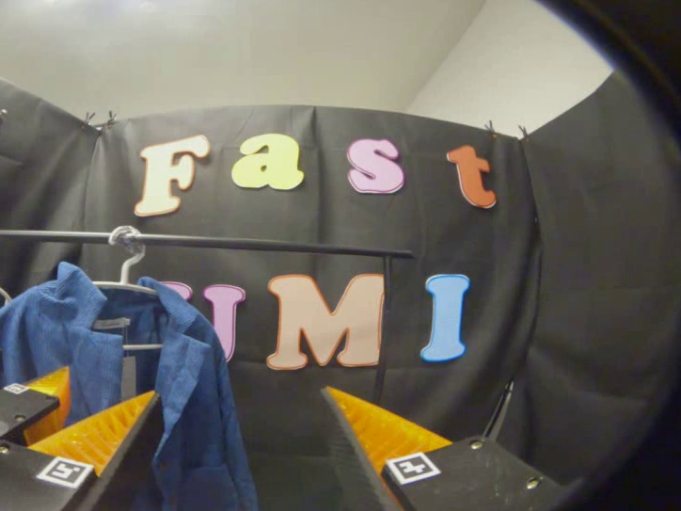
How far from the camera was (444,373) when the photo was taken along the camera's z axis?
84.6 cm

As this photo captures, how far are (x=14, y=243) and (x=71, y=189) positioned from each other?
0.355 metres

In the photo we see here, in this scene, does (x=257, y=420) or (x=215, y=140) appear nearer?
(x=257, y=420)

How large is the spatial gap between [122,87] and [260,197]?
1.978 m

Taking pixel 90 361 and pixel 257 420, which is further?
pixel 257 420

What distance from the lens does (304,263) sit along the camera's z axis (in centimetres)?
86.3

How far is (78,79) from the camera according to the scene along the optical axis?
123.4 cm

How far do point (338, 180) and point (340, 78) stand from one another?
2019 mm

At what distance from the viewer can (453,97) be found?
187.2cm

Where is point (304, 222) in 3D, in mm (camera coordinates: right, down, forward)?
(-107, -113, 905)

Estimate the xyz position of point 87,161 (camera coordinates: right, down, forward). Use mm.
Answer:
(-988, -482, 852)

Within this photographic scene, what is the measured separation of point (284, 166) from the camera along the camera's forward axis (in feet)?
3.149

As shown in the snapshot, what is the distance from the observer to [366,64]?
7.051 feet

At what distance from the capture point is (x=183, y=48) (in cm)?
148.9

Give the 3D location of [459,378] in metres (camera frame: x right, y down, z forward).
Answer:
(0.419, 0.422, 0.848)

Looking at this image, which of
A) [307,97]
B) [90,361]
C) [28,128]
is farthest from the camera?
[307,97]

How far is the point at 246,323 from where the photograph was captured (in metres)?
0.806

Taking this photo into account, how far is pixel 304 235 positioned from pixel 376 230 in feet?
0.736

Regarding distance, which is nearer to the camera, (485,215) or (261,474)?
(261,474)

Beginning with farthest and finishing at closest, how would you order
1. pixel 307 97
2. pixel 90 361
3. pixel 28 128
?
pixel 307 97 > pixel 28 128 > pixel 90 361

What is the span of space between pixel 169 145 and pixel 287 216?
586 millimetres

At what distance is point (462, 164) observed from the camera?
1.047 m

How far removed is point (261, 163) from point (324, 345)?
0.698 m
